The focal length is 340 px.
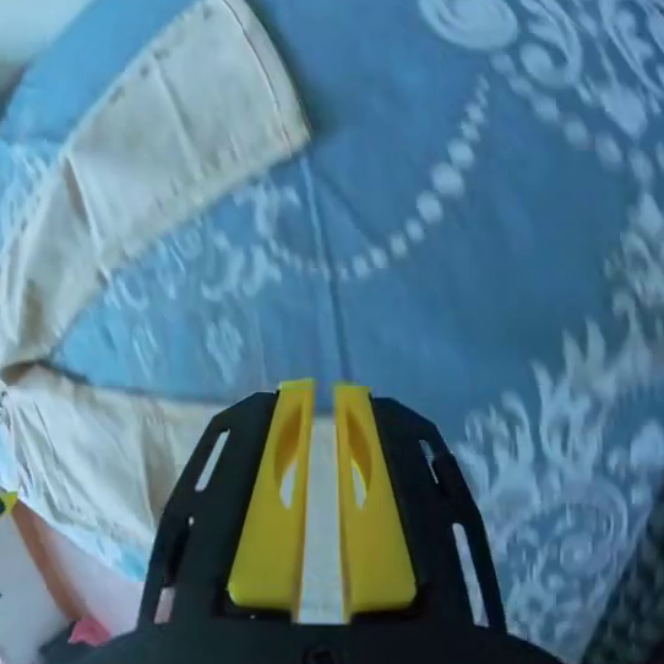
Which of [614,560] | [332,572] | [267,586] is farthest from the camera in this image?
[332,572]

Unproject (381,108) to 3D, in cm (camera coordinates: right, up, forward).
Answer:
(3.3, 15.1, 20.8)

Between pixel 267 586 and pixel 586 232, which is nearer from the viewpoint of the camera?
pixel 267 586

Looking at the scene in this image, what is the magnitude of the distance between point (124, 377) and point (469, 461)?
1.132 ft

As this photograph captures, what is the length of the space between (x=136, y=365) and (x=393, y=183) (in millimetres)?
294

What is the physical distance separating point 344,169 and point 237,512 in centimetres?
21.8

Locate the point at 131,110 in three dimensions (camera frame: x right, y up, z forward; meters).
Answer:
(-0.193, 0.230, 0.275)

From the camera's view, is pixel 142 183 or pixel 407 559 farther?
pixel 142 183

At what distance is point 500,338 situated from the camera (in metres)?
0.198

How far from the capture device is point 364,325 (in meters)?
0.230

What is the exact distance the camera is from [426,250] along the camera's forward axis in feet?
0.689

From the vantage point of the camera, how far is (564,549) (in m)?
0.183

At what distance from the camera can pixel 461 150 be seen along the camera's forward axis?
0.634ft

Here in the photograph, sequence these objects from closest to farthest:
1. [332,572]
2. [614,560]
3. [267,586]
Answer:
1. [267,586]
2. [614,560]
3. [332,572]

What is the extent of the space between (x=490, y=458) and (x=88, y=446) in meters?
0.465

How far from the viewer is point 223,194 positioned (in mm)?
259

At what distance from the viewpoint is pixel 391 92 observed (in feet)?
0.667

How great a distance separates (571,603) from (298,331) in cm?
31.3

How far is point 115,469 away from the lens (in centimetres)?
35.2

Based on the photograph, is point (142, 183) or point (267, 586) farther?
point (142, 183)

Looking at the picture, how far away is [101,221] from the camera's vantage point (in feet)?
1.013

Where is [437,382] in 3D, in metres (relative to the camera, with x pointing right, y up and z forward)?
(0.069, -0.031, 0.214)

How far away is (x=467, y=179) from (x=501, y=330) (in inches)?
3.71
